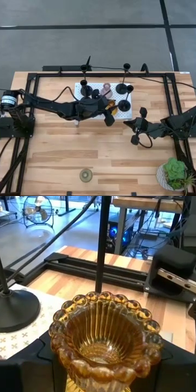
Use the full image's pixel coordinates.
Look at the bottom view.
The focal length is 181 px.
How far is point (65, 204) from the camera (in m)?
4.499
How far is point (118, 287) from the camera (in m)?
0.516
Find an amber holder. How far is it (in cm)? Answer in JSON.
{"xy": [104, 337], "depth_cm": 9.3}
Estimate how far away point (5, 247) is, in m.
3.047
